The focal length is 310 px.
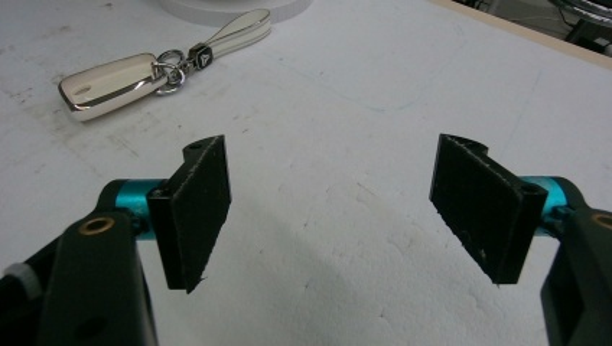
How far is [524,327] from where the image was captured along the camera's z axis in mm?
147

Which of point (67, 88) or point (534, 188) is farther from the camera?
point (67, 88)

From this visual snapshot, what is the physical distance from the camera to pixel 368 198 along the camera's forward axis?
0.19 metres

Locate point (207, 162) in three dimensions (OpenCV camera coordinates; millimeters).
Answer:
(-29, -3, 93)

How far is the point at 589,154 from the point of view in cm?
21.9

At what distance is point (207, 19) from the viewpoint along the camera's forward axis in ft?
0.94

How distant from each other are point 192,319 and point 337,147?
0.13 m

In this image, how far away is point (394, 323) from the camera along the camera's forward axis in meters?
0.14

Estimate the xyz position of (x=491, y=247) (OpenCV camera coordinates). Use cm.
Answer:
(4.9, 2.0, 8.2)

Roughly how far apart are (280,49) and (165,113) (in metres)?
0.12

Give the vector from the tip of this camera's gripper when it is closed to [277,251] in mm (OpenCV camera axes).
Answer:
(-23, 34, 50)

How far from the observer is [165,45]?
0.27m

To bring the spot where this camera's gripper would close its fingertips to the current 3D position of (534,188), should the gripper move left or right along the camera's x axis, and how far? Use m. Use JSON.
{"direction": "right", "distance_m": 0.046}

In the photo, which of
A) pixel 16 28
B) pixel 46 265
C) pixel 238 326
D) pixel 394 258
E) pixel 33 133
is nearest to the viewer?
pixel 46 265

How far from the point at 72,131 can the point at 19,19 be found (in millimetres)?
170

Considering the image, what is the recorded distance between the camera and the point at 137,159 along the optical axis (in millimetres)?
193

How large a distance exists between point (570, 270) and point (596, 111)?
26.4cm

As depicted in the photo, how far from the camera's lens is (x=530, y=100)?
0.828 ft

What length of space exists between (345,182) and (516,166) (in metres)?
0.12

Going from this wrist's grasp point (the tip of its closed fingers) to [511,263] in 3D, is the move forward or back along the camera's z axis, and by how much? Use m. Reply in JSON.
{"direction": "back", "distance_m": 0.034}

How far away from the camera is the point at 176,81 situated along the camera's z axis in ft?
0.75

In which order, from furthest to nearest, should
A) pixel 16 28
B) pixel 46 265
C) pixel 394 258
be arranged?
pixel 16 28 → pixel 394 258 → pixel 46 265

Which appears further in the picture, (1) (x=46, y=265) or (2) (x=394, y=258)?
(2) (x=394, y=258)

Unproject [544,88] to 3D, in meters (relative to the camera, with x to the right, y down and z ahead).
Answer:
(0.202, -0.071, 0.263)

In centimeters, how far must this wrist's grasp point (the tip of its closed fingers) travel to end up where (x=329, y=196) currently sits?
7.3

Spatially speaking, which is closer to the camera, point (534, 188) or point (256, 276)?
point (534, 188)

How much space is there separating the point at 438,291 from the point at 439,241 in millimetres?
28
